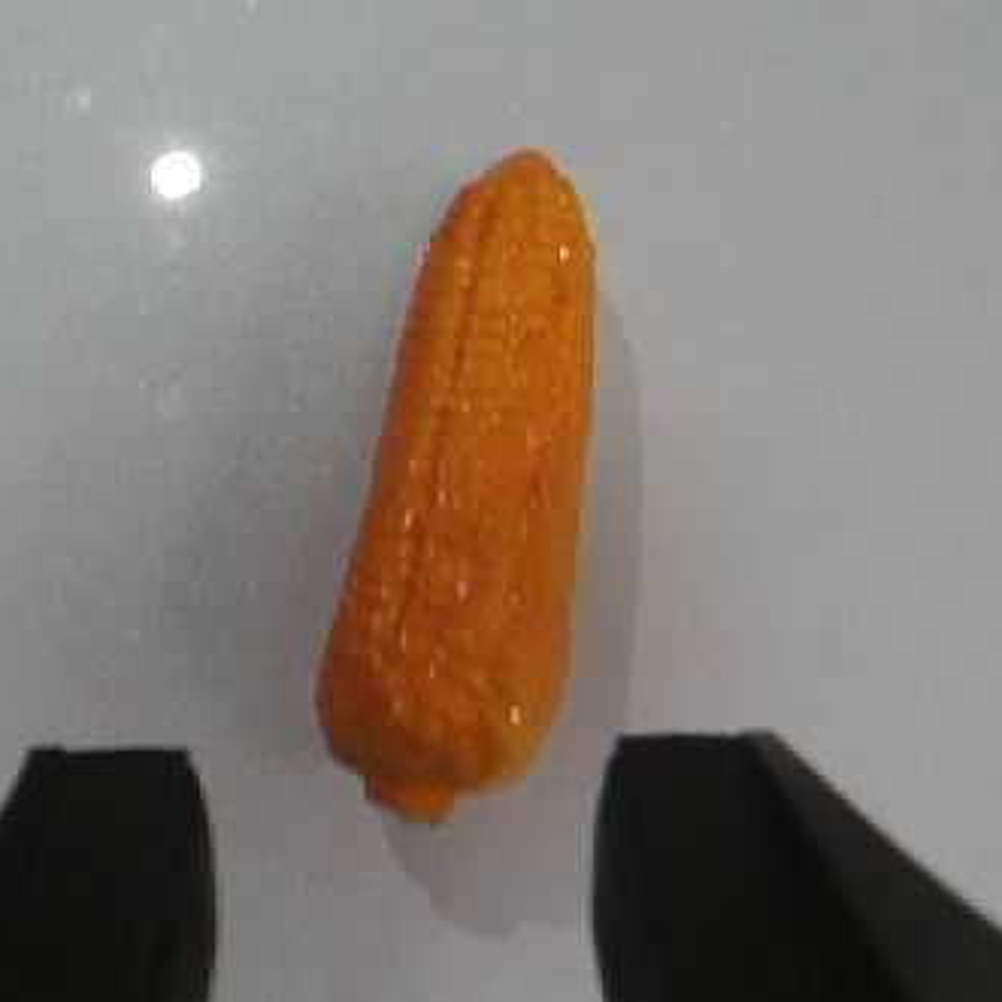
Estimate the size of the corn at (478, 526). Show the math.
Actual size ≈ 12.9 cm
Endpoints: (409, 814), (562, 179)
Size in the image = √((562 - 409)² + (814 - 179)²) = 653 px
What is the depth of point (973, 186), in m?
0.326
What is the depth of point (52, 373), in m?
0.334
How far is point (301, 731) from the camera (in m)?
0.307
